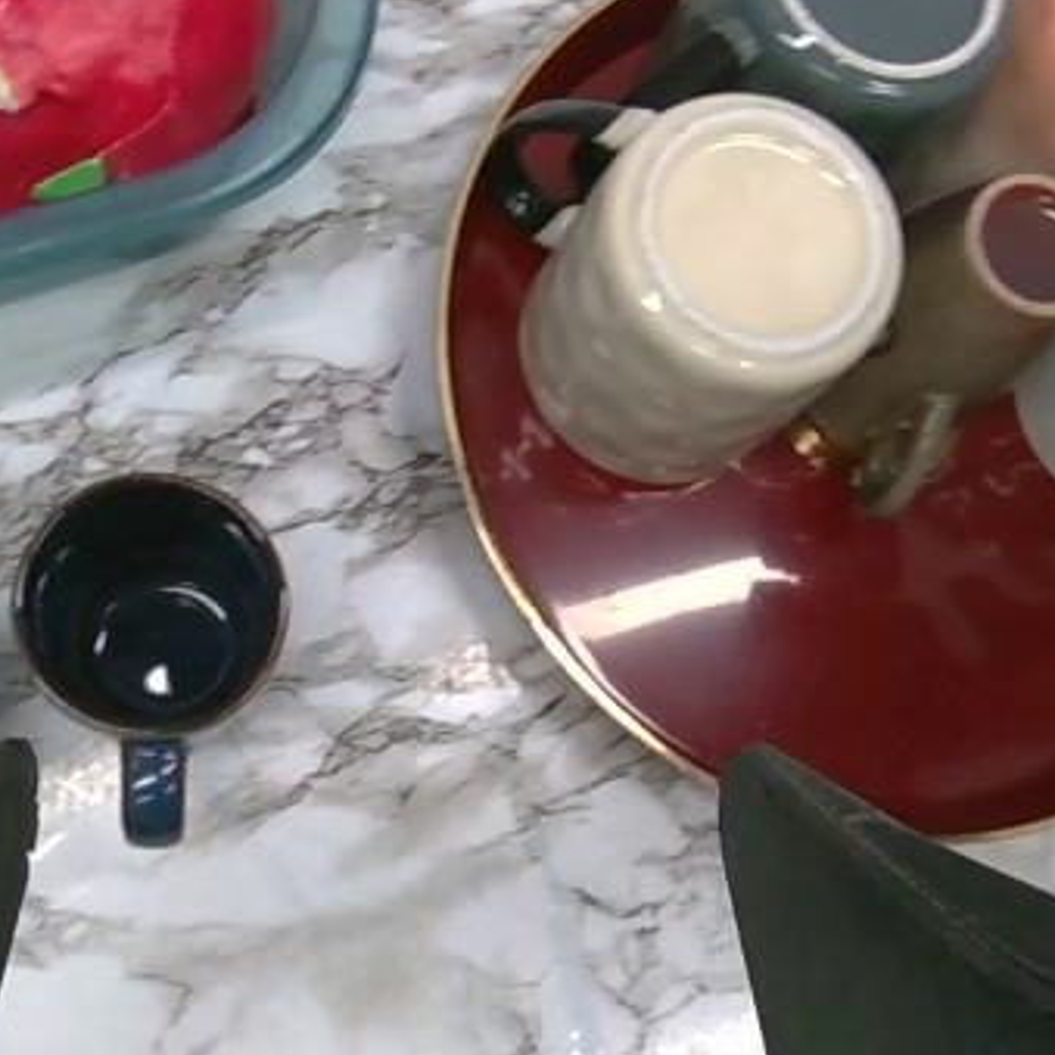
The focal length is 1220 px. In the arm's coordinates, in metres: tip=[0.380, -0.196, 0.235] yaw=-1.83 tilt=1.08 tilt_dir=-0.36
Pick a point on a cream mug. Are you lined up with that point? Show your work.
Cream mug: pixel (723, 272)
Spot straight below the gripper: (280, 828)
Error right in the image ≈ 0.105 m
Error up in the image ≈ 0.138 m
Image right, in the arm's axes = (cos(yaw), sin(yaw)) = (cos(-1.83), sin(-1.83)) = (-0.256, -0.967)
Image up, in the arm's axes = (-sin(yaw), cos(yaw)) = (0.967, -0.256)
Move = error right × image right + error up × image up = 0.105 × (-0.256, -0.967) + 0.138 × (0.967, -0.256) = (0.107, -0.137) m
Goal = tip + move = (0.380, -0.196) + (0.107, -0.137) = (0.487, -0.333) m
Distance to move = √(0.107² + (-0.137)²) = 0.174 m
Lined up (within 0.02 m)? 0.174 ≥ 0.02, so no
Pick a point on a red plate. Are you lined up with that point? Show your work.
Red plate: pixel (994, 655)
Spot straight below the gripper: (280, 828)
Error right in the image ≈ 0.233 m
Error up in the image ≈ 0.055 m
Image right, in the arm's axes = (cos(yaw), sin(yaw)) = (cos(-1.83), sin(-1.83)) = (-0.256, -0.967)
Image up, in the arm's axes = (-sin(yaw), cos(yaw)) = (0.967, -0.256)
Move = error right × image right + error up × image up = 0.233 × (-0.256, -0.967) + 0.055 × (0.967, -0.256) = (-0.006, -0.239) m
Goal = tip + move = (0.380, -0.196) + (-0.006, -0.239) = (0.374, -0.435) m
Distance to move = √((-0.006)² + (-0.239)²) = 0.239 m
Lined up (within 0.02 m)? 0.239 ≥ 0.02, so no
